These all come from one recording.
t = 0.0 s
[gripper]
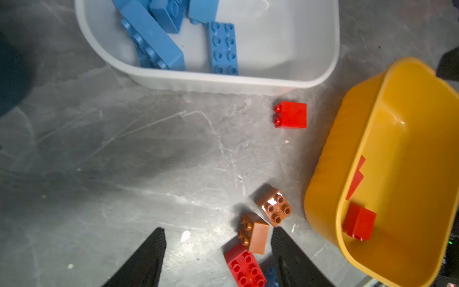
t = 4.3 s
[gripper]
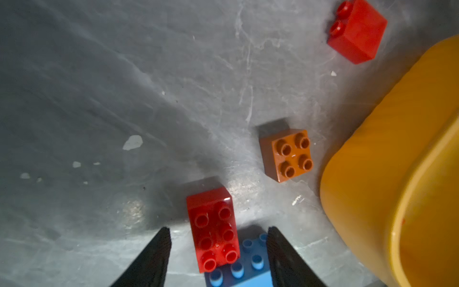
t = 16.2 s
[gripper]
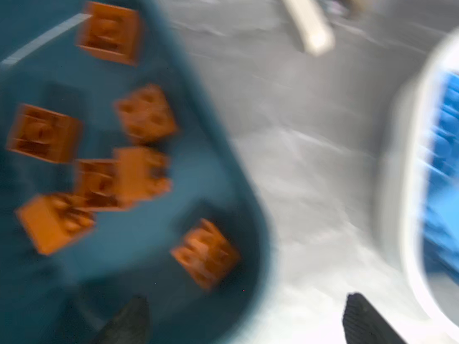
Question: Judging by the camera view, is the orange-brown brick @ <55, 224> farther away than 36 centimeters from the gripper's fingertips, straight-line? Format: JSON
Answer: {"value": false}

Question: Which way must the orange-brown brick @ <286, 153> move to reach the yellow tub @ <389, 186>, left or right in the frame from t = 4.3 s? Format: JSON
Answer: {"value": "right"}

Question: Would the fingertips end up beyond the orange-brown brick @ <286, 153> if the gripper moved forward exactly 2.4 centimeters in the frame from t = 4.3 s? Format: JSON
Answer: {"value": false}

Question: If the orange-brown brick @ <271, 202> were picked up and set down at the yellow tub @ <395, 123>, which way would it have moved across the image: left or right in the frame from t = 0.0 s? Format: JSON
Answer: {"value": "right"}

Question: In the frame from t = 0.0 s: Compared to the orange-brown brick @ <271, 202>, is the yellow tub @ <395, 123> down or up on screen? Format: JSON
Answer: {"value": "up"}

